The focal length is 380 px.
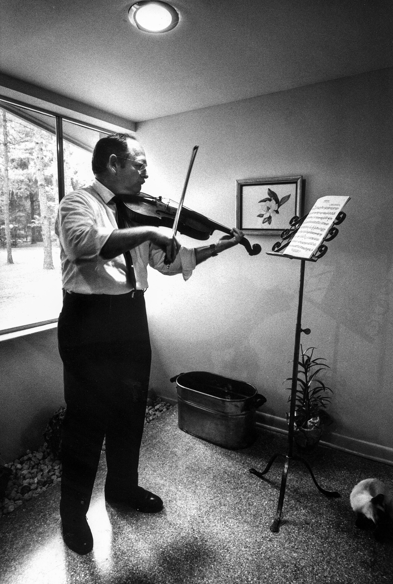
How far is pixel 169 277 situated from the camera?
3105mm

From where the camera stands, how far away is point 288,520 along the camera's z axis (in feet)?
6.15

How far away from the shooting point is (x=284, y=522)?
73.4 inches

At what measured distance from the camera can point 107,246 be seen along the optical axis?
1398 mm

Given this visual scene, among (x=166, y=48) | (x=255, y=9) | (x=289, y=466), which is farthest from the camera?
(x=289, y=466)

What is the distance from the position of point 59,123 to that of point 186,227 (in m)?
1.51

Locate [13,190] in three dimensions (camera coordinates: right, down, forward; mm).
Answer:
(-1169, -644, 2406)

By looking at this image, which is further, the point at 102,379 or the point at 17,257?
the point at 17,257

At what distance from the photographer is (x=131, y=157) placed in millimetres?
1690

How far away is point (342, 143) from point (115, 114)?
166cm

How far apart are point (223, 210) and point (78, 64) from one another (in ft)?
4.19

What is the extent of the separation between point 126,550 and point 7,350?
53.0 inches

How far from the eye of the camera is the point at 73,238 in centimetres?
144

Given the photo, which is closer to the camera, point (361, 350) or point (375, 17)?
point (375, 17)

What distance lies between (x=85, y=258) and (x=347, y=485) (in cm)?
190

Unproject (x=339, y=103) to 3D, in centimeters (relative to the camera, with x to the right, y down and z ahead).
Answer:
(86, -112, 225)

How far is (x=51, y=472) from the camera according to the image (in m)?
2.29

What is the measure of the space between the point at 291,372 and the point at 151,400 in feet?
4.15

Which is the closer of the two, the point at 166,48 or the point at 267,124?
the point at 166,48

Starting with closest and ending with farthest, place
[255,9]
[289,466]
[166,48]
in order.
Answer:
[255,9] < [166,48] < [289,466]

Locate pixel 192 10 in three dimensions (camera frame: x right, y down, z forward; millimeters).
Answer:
(-15, -1139, 1525)

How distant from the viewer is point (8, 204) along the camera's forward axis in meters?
2.39

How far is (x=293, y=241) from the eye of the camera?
1.81 meters
